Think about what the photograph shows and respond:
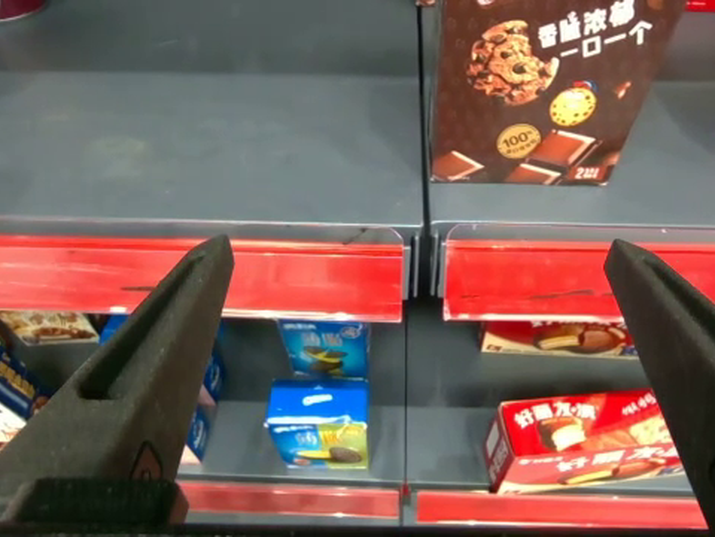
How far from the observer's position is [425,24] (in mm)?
360

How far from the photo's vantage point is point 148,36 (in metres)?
0.35

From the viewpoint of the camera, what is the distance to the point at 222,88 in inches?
12.04

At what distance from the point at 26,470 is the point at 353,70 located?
294mm

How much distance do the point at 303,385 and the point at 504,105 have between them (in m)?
0.32

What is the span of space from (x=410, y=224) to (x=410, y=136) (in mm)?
68

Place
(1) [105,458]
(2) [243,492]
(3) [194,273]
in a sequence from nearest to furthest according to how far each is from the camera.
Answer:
(1) [105,458], (3) [194,273], (2) [243,492]

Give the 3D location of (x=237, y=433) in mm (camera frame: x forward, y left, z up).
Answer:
(535, 128, -177)

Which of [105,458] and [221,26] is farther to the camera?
[221,26]

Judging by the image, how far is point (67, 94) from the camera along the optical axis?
310mm

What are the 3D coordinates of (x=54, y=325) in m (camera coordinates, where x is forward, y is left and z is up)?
(0.579, 0.345, -0.066)

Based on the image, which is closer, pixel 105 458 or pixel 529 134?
pixel 105 458

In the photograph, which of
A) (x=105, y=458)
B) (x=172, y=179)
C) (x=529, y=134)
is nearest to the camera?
(x=105, y=458)

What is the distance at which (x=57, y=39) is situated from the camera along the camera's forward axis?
1.172 feet

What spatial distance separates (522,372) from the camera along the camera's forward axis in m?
0.58

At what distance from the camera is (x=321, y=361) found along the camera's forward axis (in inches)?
21.37

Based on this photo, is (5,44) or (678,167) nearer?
(678,167)

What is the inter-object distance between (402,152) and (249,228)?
9.0 centimetres

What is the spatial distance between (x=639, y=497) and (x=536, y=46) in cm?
48.7

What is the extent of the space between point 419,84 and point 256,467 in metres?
0.41

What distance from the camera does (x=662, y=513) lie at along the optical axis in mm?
484

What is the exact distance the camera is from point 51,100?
30.8cm

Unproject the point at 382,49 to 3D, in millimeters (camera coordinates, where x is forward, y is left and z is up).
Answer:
(330, -17, 148)
